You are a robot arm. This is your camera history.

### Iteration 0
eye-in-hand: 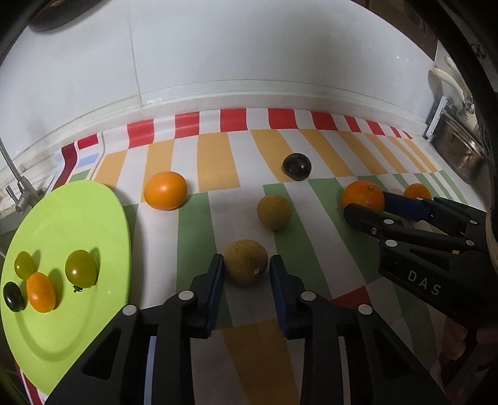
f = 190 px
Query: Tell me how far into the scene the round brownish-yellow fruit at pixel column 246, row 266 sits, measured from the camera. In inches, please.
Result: 4.2
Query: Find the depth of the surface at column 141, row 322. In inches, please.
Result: 2.4
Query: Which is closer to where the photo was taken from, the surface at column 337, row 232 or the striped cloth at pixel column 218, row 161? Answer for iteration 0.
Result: surface at column 337, row 232

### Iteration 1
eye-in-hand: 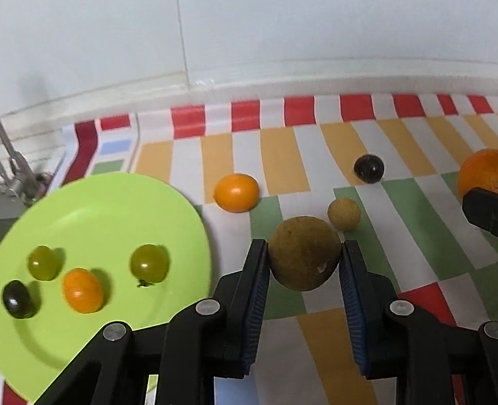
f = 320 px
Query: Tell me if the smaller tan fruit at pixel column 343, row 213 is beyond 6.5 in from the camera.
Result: Yes.
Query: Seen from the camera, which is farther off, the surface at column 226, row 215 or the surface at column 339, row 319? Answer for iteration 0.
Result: surface at column 226, row 215
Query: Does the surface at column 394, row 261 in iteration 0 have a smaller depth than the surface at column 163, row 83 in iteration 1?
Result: Yes.
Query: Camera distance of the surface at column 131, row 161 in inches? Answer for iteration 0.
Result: 7.9
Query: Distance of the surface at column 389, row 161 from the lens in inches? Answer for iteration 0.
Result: 9.1
